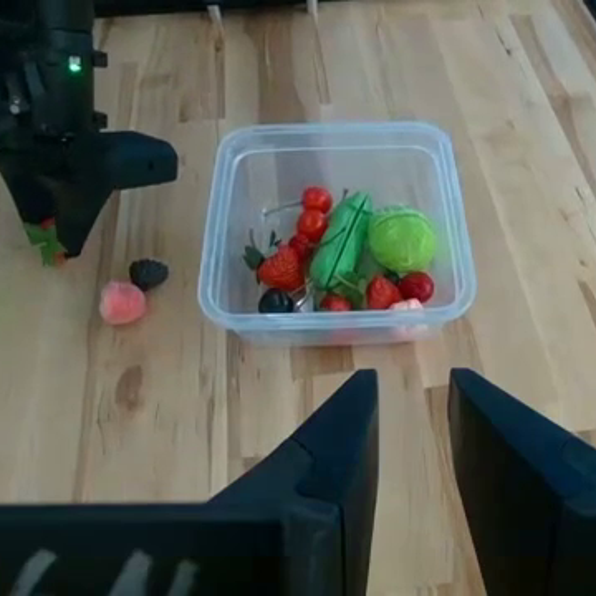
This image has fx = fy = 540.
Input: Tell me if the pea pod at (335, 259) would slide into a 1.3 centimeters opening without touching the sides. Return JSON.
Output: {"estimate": false}
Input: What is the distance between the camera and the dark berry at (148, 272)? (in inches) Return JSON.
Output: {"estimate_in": 15.3}
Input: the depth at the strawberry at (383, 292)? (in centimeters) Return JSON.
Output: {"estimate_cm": 37.0}
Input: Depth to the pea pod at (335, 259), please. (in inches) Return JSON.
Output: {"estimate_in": 14.9}
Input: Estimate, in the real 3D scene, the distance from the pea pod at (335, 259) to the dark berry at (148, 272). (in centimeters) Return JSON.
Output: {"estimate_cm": 13.8}
